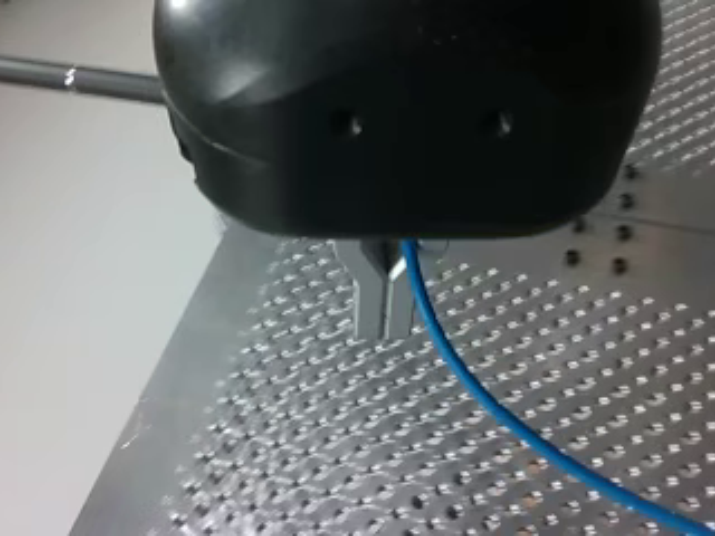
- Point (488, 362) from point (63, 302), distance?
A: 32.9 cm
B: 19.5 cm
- A
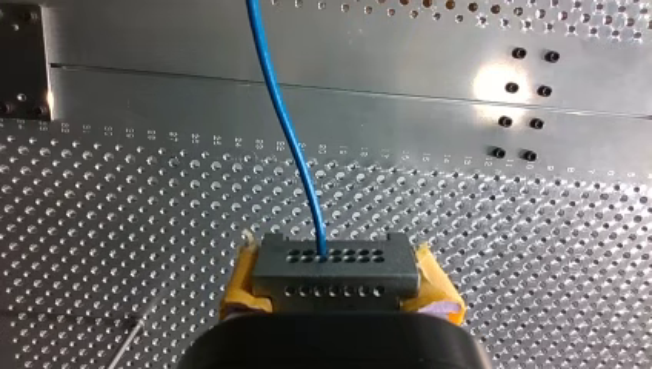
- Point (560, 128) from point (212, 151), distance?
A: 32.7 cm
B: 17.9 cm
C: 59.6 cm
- A
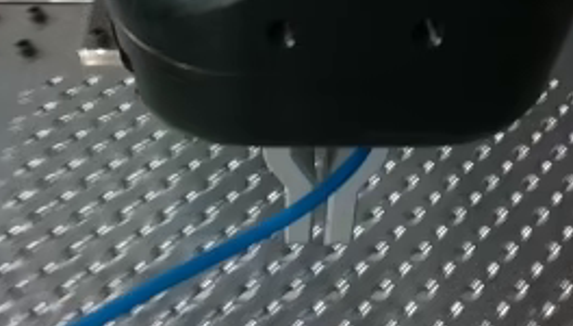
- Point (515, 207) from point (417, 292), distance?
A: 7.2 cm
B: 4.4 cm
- A
